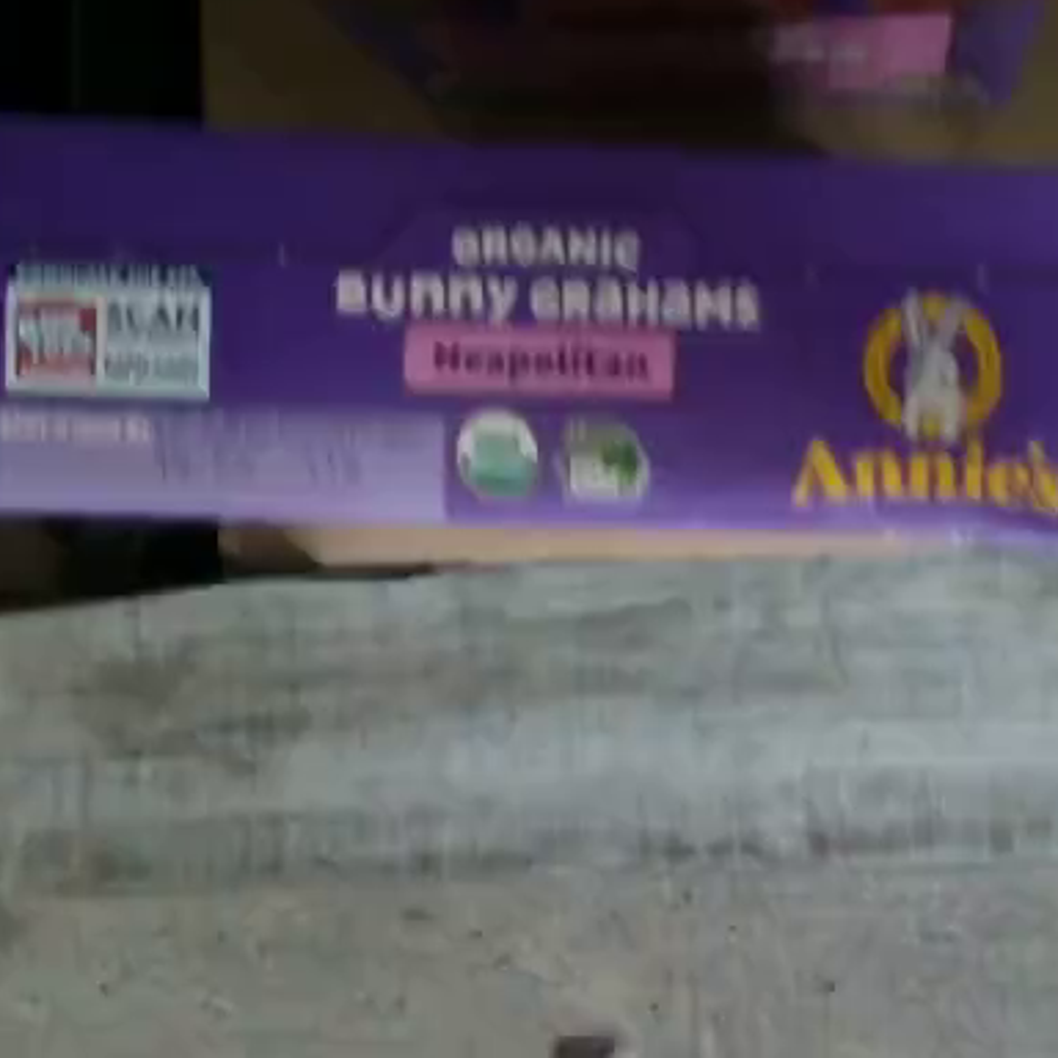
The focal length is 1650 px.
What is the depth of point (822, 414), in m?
0.189
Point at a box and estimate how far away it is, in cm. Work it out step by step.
Location: (304, 329)
Endpoints: (553, 526), (568, 148)
Apparent size = √((568 − 553)² + (526 − 148)²) = 378 px
Physical size ≈ 4.4 cm
Depth = focal length × physical size / apparent size = 1650 × 4.4 / 378 = 19.2 cm
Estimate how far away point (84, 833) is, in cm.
47.8
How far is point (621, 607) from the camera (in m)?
0.466
